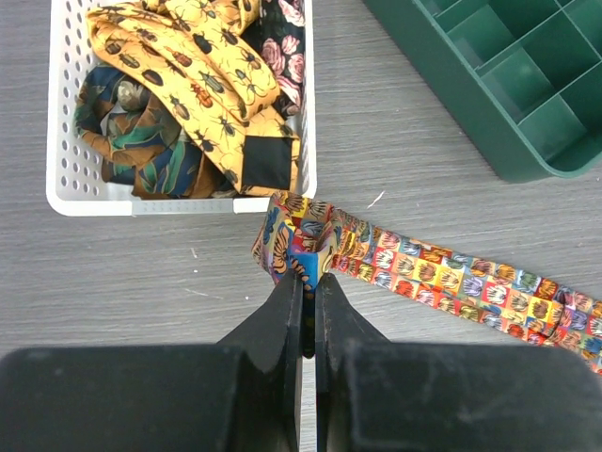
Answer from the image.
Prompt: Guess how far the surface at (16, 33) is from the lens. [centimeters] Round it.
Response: 41 centimeters.

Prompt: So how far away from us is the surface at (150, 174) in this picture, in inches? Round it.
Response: 14 inches.

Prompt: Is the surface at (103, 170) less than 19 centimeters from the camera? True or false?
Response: False.

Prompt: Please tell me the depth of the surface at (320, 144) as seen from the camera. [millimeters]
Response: 411 millimeters.

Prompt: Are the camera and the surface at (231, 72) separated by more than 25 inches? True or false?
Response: False.

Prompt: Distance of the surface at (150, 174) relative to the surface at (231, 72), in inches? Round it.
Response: 4 inches.

